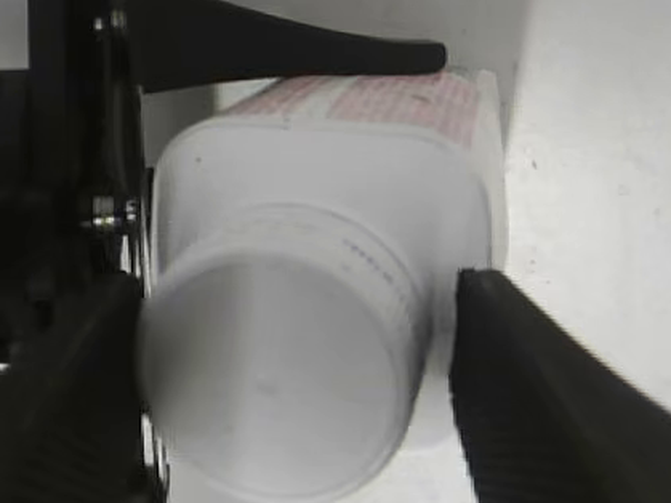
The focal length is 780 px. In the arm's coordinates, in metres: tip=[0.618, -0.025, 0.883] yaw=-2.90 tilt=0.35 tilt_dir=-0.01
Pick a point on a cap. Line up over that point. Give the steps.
Cap: pixel (282, 364)
Where the gripper would land: (302, 330)
Offset right in the picture ≈ 0.007 m, after correcting for the viewing angle (in raw pixels, the point is left of the landing spot)
Offset up in the picture ≈ 0.011 m, after correcting for the viewing angle (in raw pixels, the point is below the landing spot)
Picture right, in the arm's axes = (cos(yaw), sin(yaw)) = (cos(-2.90), sin(-2.90)) = (-0.971, -0.239)
Picture up, in the arm's axes = (-sin(yaw), cos(yaw)) = (0.239, -0.971)
Move = offset right × picture right + offset up × picture up = 0.007 × (-0.971, -0.239) + 0.011 × (0.239, -0.971) = (-0.004, -0.012) m
Goal = tip + move = (0.618, -0.025) + (-0.004, -0.012) = (0.614, -0.037) m
Length of the move = √((-0.004)² + (-0.012)²) = 0.013 m
Lined up to begin with (within 0.02 m)? 0.013 < 0.02, so yes
